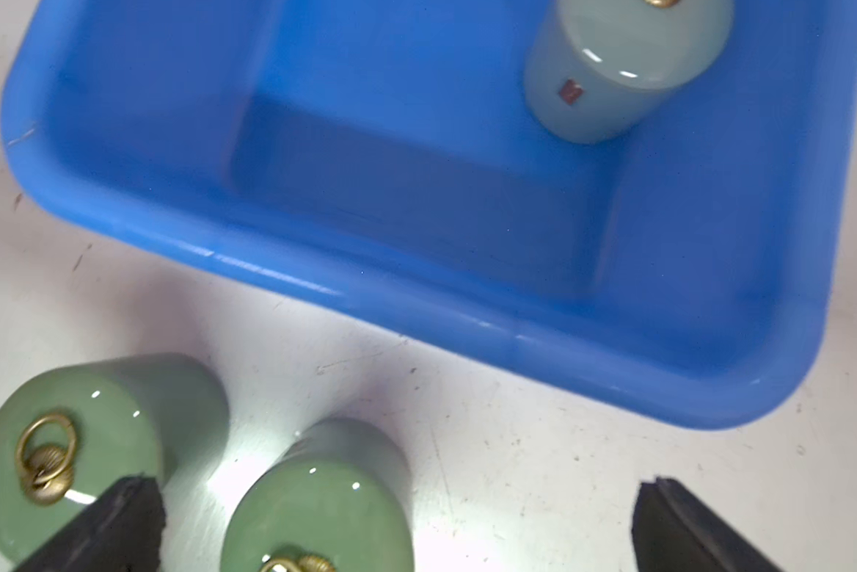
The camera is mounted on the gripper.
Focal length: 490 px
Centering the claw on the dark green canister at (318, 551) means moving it 4 cm left and 11 cm down.
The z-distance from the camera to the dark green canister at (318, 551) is 20 cm.
